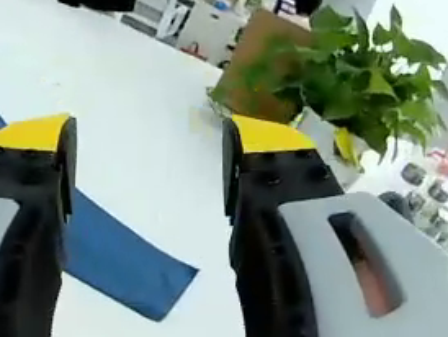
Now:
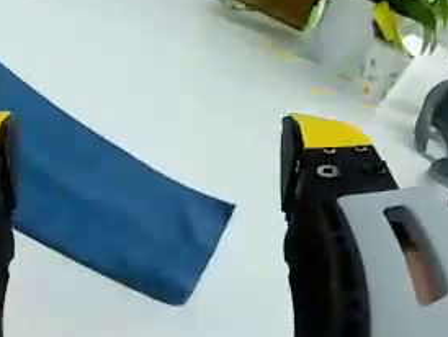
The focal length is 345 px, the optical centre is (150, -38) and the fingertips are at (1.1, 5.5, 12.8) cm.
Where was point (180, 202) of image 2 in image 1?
[161, 262]
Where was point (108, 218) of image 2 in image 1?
[116, 266]
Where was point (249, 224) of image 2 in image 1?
[206, 281]
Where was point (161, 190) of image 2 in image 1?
[148, 252]
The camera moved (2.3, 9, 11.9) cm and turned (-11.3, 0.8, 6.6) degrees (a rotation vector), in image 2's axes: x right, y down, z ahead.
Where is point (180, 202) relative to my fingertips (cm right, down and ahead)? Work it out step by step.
Same point in image 1: (161, 262)
Lens distortion: too large to triangulate
Estimated depth ≈ 18.0 cm
Right of the camera ≈ 1.9 cm
Down from the camera ≈ 15.3 cm
From the fingertips = (right, down, depth) - fingertips = (1.9, 15.3, 18.0) - (1.1, 5.5, 12.8) = (0.8, 9.8, 5.2) cm
Between the fingers? no
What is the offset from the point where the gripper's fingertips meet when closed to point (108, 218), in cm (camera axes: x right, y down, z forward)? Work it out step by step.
Same point in image 1: (116, 266)
Lens distortion: too large to triangulate
Estimated depth ≈ 15.5 cm
Right of the camera ≈ -2.4 cm
Down from the camera ≈ 14.5 cm
From the fingertips = (right, down, depth) - fingertips = (-2.4, 14.5, 15.5) - (1.1, 5.5, 12.8) = (-3.5, 9.0, 2.7) cm
Between the fingers? no
